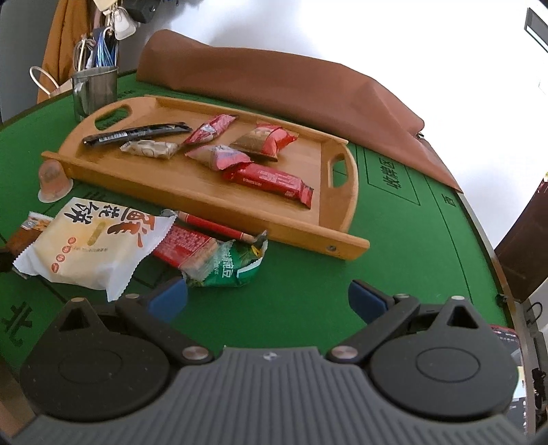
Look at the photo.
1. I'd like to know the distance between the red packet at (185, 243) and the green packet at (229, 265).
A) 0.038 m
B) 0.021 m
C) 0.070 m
A
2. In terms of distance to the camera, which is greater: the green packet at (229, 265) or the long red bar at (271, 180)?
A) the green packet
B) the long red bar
B
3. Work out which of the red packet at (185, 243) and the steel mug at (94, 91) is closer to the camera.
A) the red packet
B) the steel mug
A
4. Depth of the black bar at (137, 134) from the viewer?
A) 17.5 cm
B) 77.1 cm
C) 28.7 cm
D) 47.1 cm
C
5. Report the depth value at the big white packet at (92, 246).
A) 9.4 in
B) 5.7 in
B
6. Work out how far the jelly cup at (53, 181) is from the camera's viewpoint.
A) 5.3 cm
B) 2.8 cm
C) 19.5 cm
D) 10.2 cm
C
